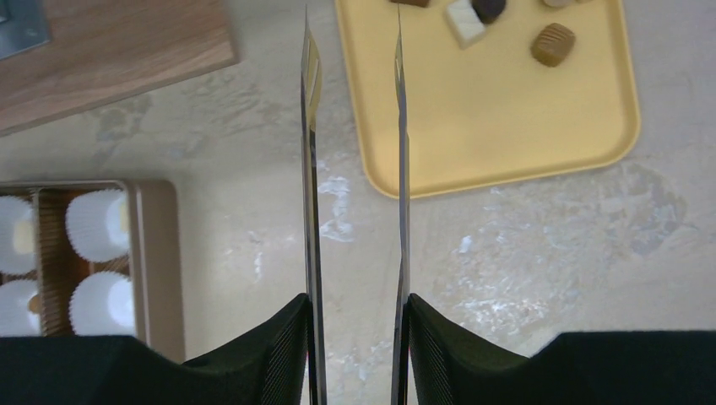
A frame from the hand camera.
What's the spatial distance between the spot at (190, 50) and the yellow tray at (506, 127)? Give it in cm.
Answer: 28.6 centimetres.
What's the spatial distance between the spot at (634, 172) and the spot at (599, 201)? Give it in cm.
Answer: 3.6 centimetres.
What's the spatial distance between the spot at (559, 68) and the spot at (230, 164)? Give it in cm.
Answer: 29.8 centimetres.
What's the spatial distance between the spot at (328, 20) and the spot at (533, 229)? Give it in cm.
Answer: 25.4 centimetres.
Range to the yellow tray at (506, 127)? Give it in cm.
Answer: 30.7 centimetres.
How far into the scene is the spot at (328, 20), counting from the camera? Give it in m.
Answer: 0.323 metres.
